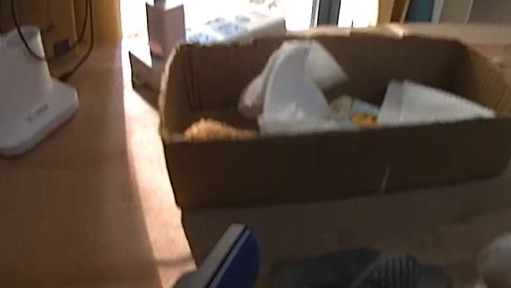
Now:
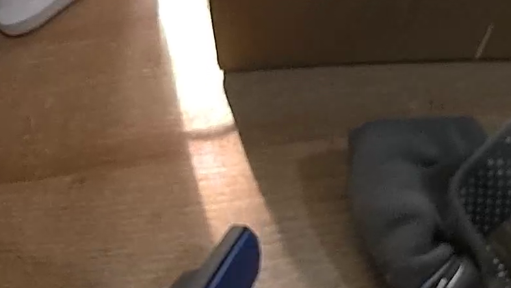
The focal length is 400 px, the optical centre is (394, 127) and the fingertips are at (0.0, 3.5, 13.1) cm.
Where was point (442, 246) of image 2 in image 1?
out of view
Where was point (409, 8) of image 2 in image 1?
[317, 164]
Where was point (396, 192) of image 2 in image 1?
out of view
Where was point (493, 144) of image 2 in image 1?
[364, 279]
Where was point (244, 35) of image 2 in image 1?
[194, 183]
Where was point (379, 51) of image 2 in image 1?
[300, 192]
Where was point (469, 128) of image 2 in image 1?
[365, 257]
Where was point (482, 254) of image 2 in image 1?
out of view
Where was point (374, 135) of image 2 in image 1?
[287, 271]
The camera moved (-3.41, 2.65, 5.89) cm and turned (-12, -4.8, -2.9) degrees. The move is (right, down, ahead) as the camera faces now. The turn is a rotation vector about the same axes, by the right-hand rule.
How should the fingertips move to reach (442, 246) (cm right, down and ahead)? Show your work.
In image 1: out of view, so can't triangulate
Depth ≈ 12.3 cm
Right of the camera ≈ 1.6 cm
Down from the camera ≈ 3.8 cm
Offset = (right, down, depth) - fingertips = (1.6, 3.8, 12.3) - (0.0, 3.5, 13.1) = (1.6, 0.3, -0.8) cm
Between the fingers? yes
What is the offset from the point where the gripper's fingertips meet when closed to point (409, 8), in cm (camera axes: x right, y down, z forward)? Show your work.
In image 1: (317, 164)
Lens distortion: small
Without the rotation = (317, 164) rotated by (12, 4.8, 2.9) degrees = (352, 77)
Parallax in y = 77 - 8 = 69 px
Pixels from centre = 77 - 127 = -50 px
Depth = (focal length * move down - pixels from centre * move ahead) / parallax = (400 * 2.65 - (-50) * 5.89) / 69 = (1060 - (-294.5)) / 69 = 1354.5 / 69 = 19.6 cm
Right of the camera ≈ 0.8 cm
Down from the camera ≈ -6.0 cm
Offset = (right, down, depth) - fingertips = (0.8, -6.0, 19.6) - (0.0, 3.5, 13.1) = (0.8, -9.5, 6.5) cm
Between the fingers? no
